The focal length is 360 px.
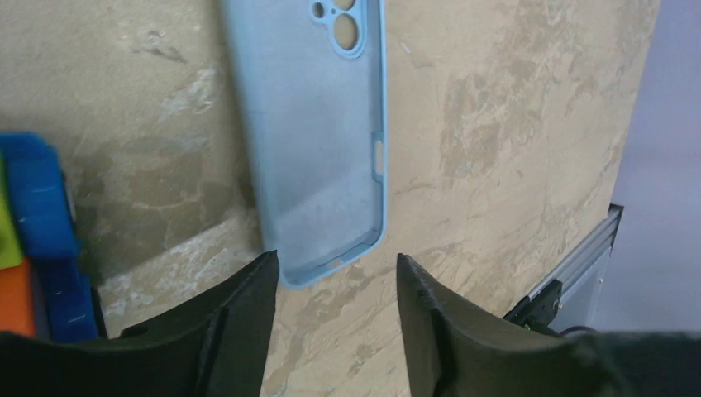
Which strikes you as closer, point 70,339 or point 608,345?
point 608,345

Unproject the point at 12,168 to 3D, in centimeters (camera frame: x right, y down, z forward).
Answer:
(-9.3, -0.9, 9.6)

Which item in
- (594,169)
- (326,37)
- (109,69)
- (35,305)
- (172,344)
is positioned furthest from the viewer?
(594,169)

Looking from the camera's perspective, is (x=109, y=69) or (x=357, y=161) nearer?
(x=109, y=69)

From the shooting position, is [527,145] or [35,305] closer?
[35,305]

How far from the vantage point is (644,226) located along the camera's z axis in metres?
0.554

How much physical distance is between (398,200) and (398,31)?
10.3 cm

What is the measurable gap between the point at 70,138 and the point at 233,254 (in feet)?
0.267

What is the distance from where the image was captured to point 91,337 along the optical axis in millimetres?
116

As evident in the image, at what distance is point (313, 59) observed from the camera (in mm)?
165

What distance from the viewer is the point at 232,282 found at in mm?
107

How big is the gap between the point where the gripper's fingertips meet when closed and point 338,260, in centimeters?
6.2

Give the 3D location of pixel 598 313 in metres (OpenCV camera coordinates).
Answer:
(0.465, 0.216, 0.675)

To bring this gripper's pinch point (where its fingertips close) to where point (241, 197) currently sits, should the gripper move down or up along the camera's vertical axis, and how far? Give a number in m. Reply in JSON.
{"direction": "up", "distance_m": 0.026}

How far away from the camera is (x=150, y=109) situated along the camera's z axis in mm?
134

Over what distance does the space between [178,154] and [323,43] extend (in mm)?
82

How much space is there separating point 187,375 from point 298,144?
0.405ft

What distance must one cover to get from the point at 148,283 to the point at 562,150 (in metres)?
0.394

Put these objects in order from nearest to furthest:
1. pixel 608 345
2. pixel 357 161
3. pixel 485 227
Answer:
pixel 608 345 → pixel 357 161 → pixel 485 227

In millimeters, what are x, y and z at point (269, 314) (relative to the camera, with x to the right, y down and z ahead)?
(-32, 42, 132)

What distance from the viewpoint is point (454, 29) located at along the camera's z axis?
0.219 metres

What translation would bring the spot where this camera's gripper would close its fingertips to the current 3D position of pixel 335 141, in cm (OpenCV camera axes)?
(-0.3, -5.6, 3.9)

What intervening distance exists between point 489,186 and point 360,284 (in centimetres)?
14.7

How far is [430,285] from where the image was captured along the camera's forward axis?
0.106 meters

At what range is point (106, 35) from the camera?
0.119 meters

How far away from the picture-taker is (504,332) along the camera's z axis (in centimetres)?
7.2

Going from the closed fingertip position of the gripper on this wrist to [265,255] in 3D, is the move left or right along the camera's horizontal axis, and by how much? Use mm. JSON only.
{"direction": "left", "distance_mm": 27}
